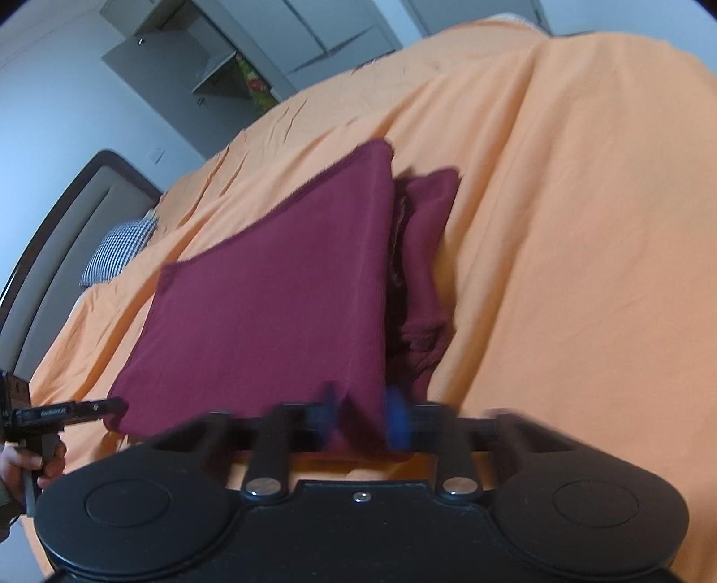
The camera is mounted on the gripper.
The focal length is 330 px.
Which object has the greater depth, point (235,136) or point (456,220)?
point (235,136)

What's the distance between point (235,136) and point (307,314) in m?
~3.26 meters

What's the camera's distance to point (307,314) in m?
~0.19 meters

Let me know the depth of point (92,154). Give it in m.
~1.59 meters

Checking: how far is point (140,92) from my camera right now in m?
~1.86 meters

